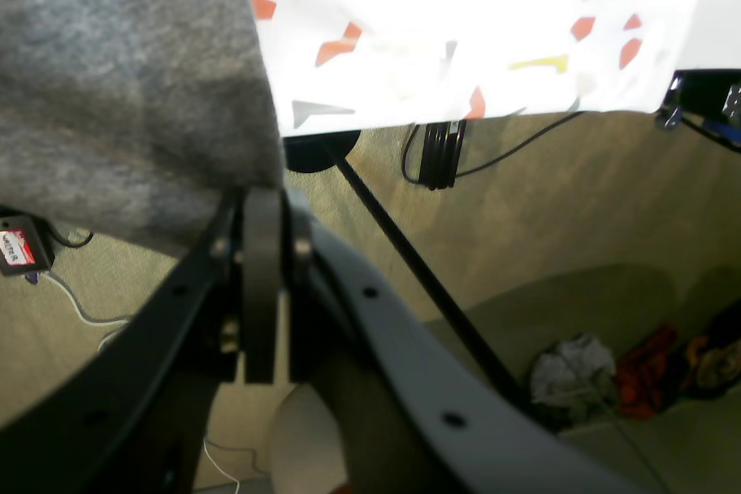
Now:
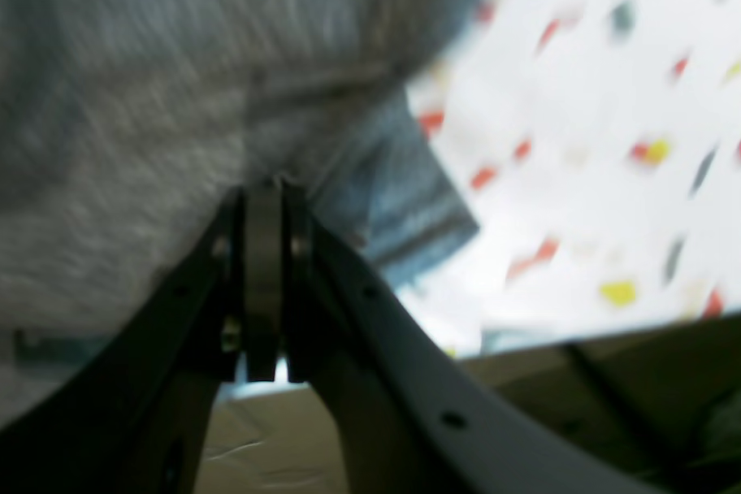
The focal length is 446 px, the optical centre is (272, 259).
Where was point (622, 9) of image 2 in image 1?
out of view
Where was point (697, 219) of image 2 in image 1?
[470, 41]
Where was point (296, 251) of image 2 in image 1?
on the gripper
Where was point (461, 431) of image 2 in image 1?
on the gripper
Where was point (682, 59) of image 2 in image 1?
out of view
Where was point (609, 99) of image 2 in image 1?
out of view
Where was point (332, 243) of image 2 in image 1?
on the gripper
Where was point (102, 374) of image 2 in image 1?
on the gripper
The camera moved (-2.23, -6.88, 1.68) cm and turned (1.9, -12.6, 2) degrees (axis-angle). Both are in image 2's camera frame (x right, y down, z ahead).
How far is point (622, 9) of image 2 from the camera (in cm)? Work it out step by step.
Match in image 1: out of view, so can't triangulate
Depth ≈ 10.6 cm
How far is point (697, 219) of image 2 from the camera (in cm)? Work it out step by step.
Match in image 1: (470, 41)
Lens distortion: small
Corrected for the turn = (470, 41) rotated by (-1.9, 12.6, -2) degrees = (589, 22)
Parallax in y = 22 - 219 = -197 px
Pixels from centre = 22 - 259 = -237 px
Depth = (focal length · move down - pixels from centre · move ahead) / parallax = (446 · (-6.88) - (-237) · 1.68) / (-197) = (-3068.48 - (-398.16)) / (-197) = -2670.32 / (-197) = 13.6 cm
